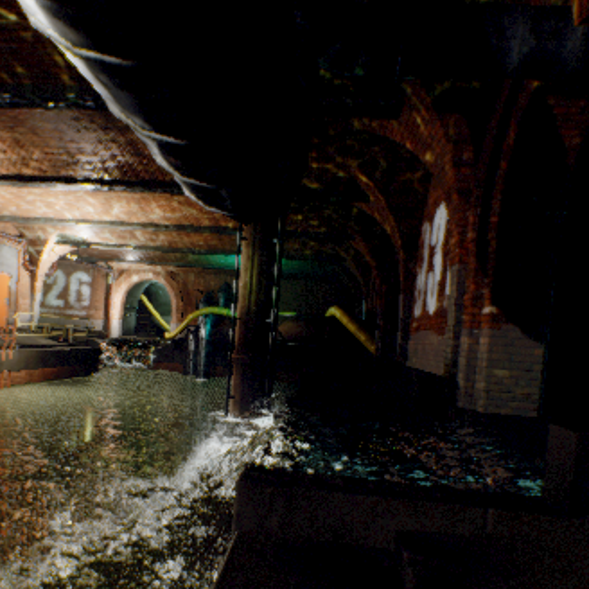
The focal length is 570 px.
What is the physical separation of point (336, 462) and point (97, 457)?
2067 cm

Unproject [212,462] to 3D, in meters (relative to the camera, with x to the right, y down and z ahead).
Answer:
(-4.11, 8.36, 27.16)

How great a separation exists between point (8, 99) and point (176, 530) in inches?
532

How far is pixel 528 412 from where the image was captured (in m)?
7.06

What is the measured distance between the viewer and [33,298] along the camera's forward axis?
935 inches

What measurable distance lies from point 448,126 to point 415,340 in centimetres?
526

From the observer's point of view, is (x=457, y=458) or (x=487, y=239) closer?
(x=457, y=458)

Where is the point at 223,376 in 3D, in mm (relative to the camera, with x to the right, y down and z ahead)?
(-3958, 4565, 30408)

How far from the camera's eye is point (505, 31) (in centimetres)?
559

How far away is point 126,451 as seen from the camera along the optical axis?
26.4 metres

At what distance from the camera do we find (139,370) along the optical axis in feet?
101

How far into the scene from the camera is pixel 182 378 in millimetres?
30481

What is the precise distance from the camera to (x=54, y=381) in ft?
68.7

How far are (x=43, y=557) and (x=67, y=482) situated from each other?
6.10m

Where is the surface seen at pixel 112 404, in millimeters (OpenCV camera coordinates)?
(-10265, 6278, 30690)

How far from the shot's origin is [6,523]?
15528 millimetres

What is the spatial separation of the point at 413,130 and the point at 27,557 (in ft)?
45.3

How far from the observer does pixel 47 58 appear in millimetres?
7770

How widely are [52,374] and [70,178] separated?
10.6 m

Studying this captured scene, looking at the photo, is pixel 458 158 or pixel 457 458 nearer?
pixel 457 458
